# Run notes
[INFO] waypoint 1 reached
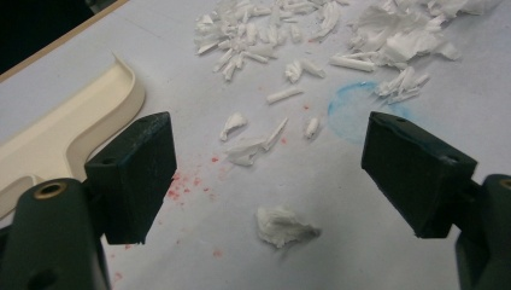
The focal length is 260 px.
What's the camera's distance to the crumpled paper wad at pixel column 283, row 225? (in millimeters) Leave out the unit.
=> 130
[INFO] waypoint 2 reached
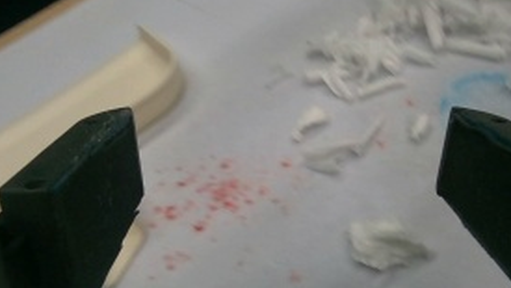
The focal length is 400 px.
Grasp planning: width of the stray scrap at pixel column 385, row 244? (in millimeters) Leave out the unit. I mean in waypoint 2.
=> 26
